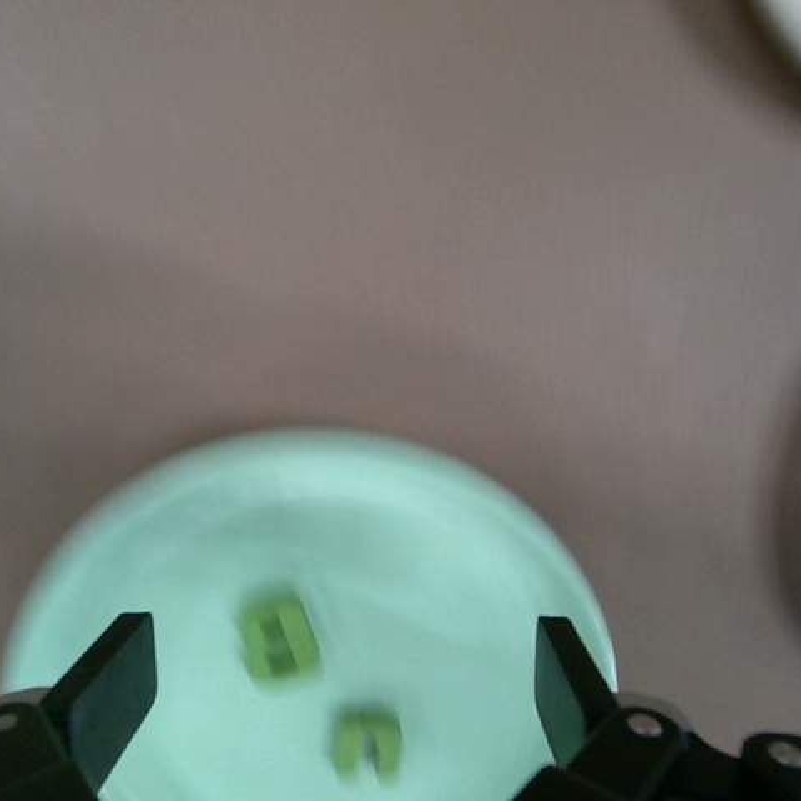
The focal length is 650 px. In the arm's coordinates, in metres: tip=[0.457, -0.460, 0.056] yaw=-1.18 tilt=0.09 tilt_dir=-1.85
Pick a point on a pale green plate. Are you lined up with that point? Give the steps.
Pale green plate: at (423, 574)
Where the gripper would land: (343, 565)
Offset right in the image ≈ 0.028 m
Offset up in the image ≈ -0.004 m
Image right, in the arm's axes = (cos(yaw), sin(yaw)) = (cos(-1.18), sin(-1.18)) = (0.381, -0.925)
Image up, in the arm's axes = (-sin(yaw), cos(yaw)) = (0.925, 0.381)
Move = offset right · image right + offset up · image up = 0.028 · (0.381, -0.925) + (-0.004) · (0.925, 0.381) = (0.007, -0.027) m
Goal = tip + move = (0.457, -0.460) + (0.007, -0.027) = (0.464, -0.487) m
Distance to move = √(0.007² + (-0.027)²) = 0.028 m
Lined up (within 0.02 m)? 0.028 ≥ 0.02, so no
